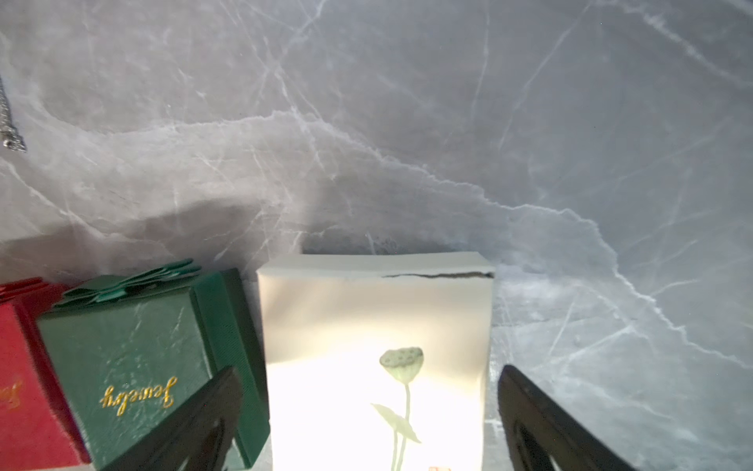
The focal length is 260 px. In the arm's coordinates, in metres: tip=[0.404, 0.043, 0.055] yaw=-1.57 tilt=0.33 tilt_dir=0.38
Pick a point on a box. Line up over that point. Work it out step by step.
Box: at (377, 326)
Spot straight below the gripper: (371, 371)
Offset right in the picture ~ 0.002 m
Offset up in the picture ~ 0.017 m
Picture right, in the arm's axes = (cos(yaw), sin(yaw)) = (cos(-1.57), sin(-1.57)) = (0.001, -1.000)
Picture up, in the arm's axes = (-sin(yaw), cos(yaw)) = (1.000, 0.001)
Move = offset right * picture right + offset up * picture up = 0.002 * (0.001, -1.000) + 0.017 * (1.000, 0.001) = (0.017, -0.002) m
Target = tip + move = (0.404, 0.043) + (0.017, -0.002) = (0.421, 0.041) m
Length of the move = sqrt(0.017**2 + (-0.002)**2) = 0.017 m
Already lined up (within 0.02 m)? 0.017 < 0.02, so yes
